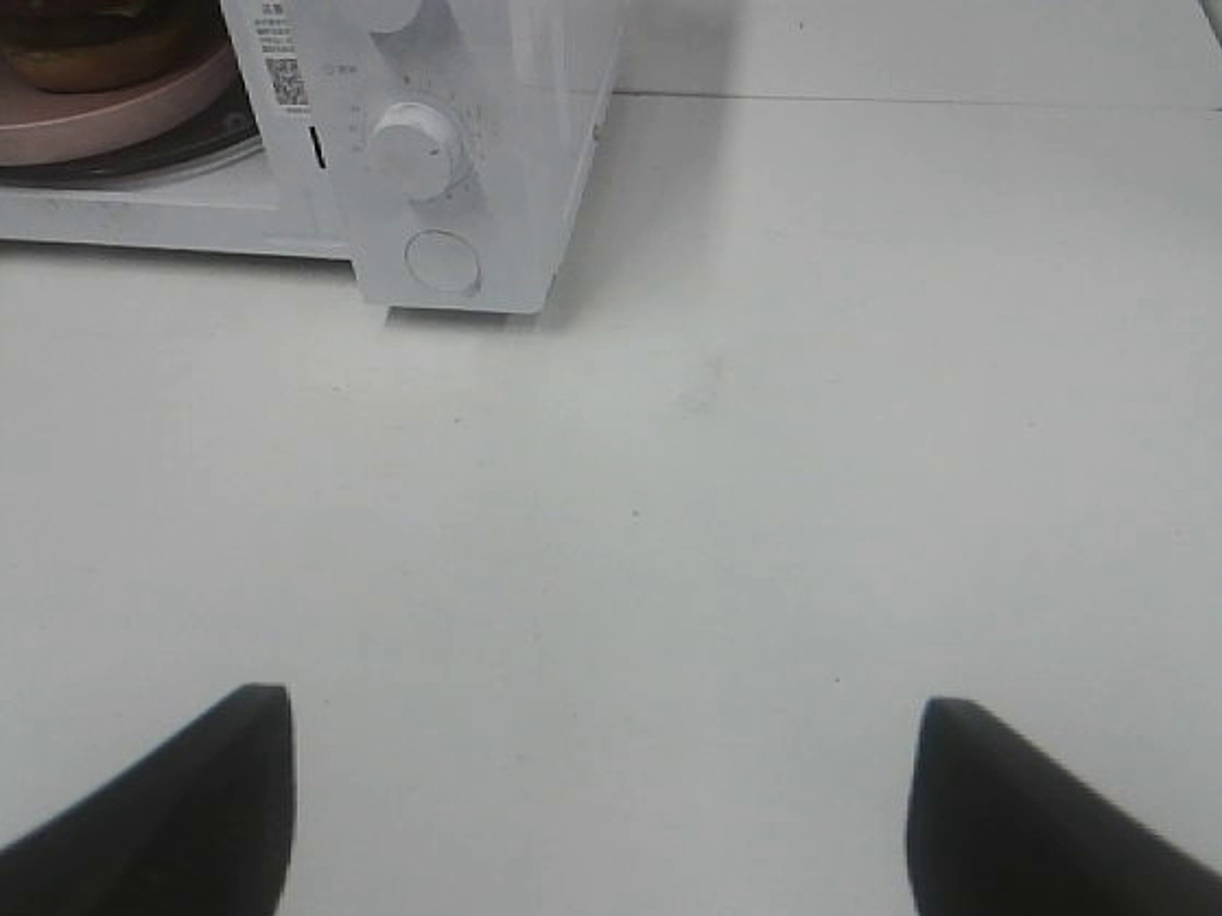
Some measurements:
> gripper aperture needed for the round button seen at 444,263, in metres? Reply in plain English.
It's about 0.034 m across.
> Given the burger seen at 71,44 and the round button seen at 444,263, return the one farther from the camera. Reply in plain English.
The burger, it's more distant.
